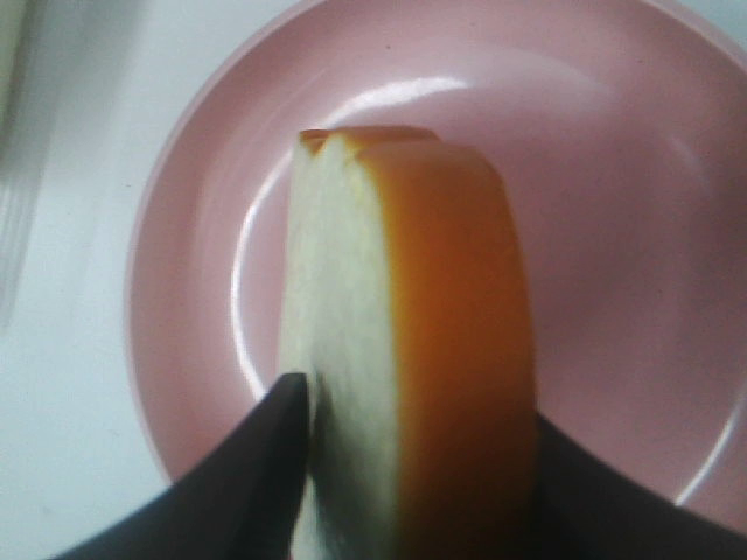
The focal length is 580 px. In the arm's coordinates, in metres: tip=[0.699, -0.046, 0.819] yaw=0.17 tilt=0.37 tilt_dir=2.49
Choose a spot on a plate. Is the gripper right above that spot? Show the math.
Plate: at (605, 105)
Where the gripper would land: (374, 411)
Offset right in the picture: about 0.050 m
Offset up in the picture: about 0.069 m
Picture right, in the arm's axes = (cos(yaw), sin(yaw)) = (cos(0.17), sin(0.17)) = (0.986, 0.169)
Picture up, in the arm's axes = (-sin(yaw), cos(yaw)) = (-0.169, 0.986)
Move = offset right * picture right + offset up * picture up = 0.050 * (0.986, 0.169) + 0.069 * (-0.169, 0.986) = (0.038, 0.076) m
New position = tip + move = (0.699, -0.046) + (0.038, 0.076) = (0.737, 0.030) m
Distance to move = sqrt(0.038^2 + 0.076^2) = 0.085 m
Lined up (within 0.02 m)? 0.085 >= 0.02, so no
